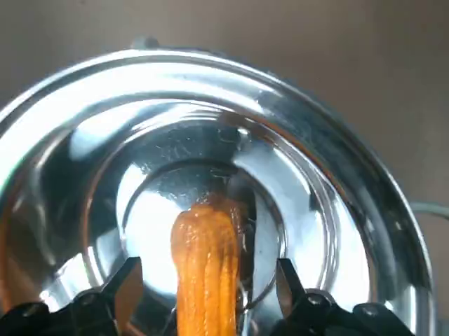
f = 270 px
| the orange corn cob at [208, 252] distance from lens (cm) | 17 |
